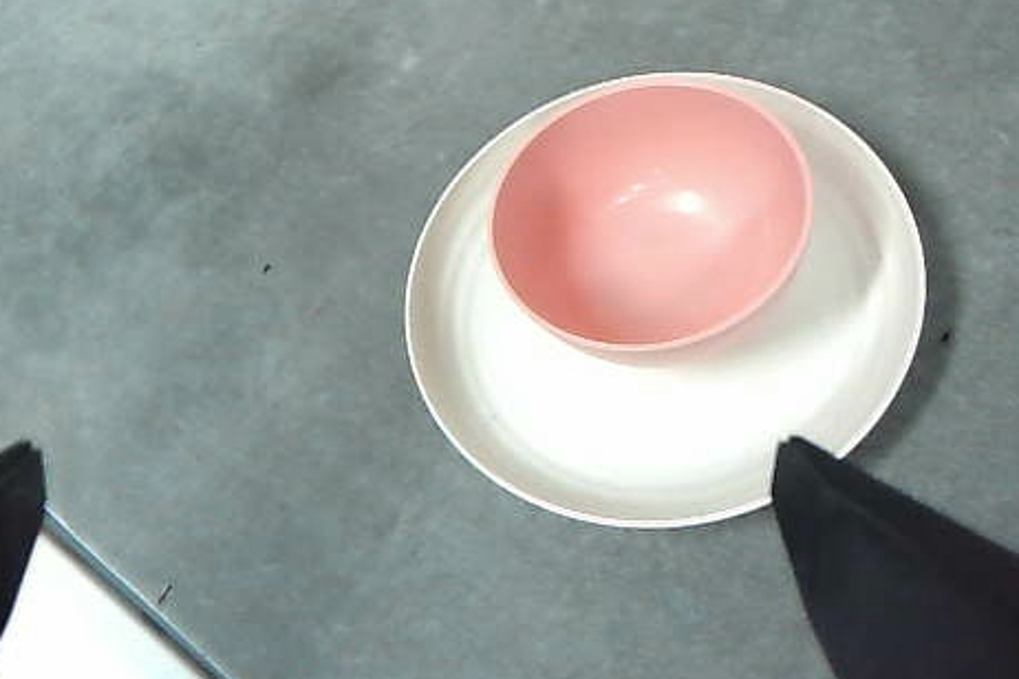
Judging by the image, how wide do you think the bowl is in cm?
approximately 11.9 centimetres
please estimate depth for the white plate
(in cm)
approximately 38.4 centimetres
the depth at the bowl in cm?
approximately 43.1 centimetres
